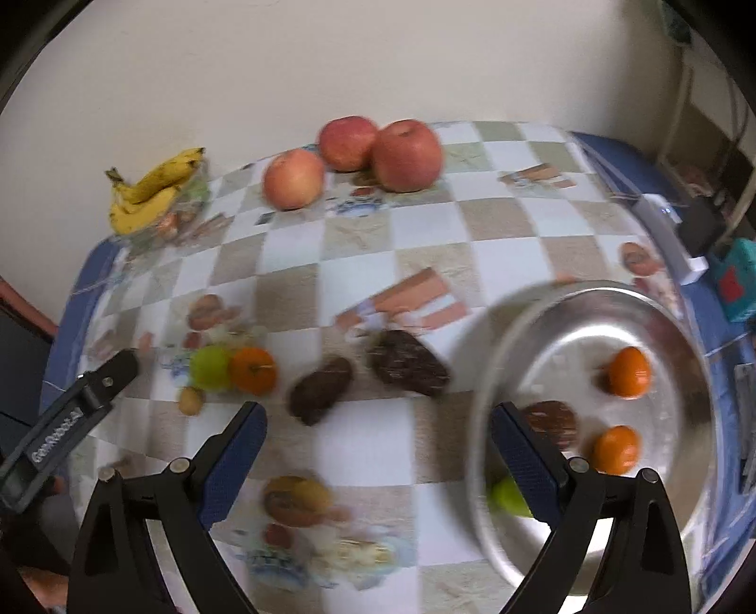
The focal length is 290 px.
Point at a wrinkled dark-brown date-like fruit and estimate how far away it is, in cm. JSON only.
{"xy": [400, 361], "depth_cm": 17.6}
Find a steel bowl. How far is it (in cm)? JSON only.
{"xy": [555, 353], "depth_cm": 18.2}
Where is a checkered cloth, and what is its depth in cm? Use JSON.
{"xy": [390, 450], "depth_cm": 17.9}
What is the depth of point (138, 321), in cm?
27.9
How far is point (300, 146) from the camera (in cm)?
37.0
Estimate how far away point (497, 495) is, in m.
0.139
